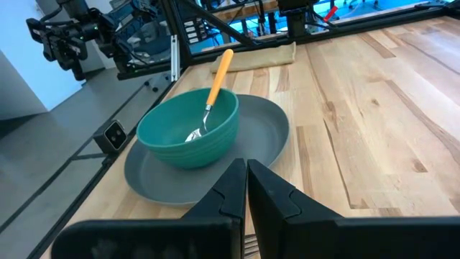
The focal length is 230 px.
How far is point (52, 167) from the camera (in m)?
2.323
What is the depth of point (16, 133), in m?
3.359
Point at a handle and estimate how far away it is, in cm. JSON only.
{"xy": [226, 61], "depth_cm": 37.3}
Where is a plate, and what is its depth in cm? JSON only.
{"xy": [175, 186], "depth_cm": 32.0}
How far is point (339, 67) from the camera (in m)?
0.503
